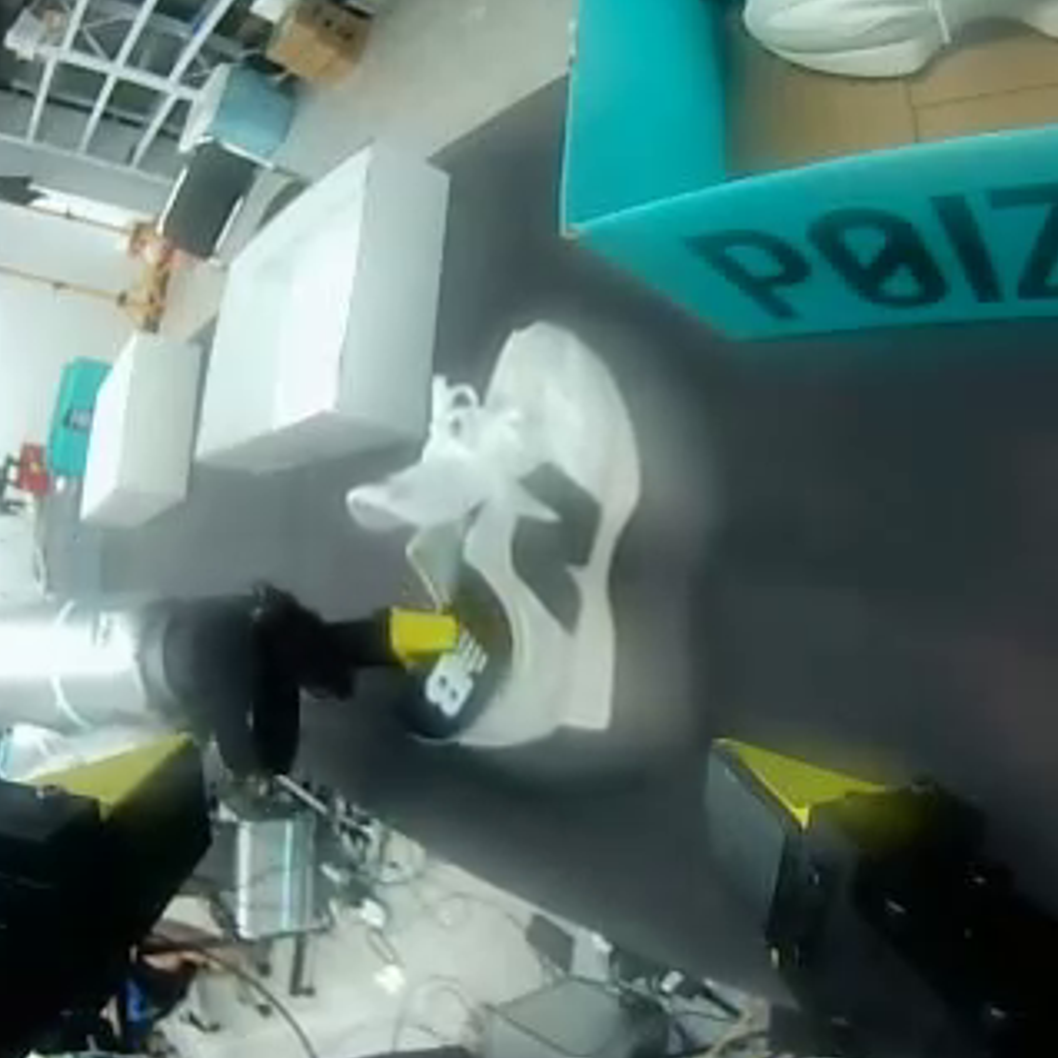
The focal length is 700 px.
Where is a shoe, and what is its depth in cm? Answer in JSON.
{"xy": [533, 474], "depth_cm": 44.0}
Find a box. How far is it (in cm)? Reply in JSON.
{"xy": [321, 41], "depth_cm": 268.7}
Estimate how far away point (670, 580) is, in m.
0.424
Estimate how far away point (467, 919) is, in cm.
154.8
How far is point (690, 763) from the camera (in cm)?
39.0
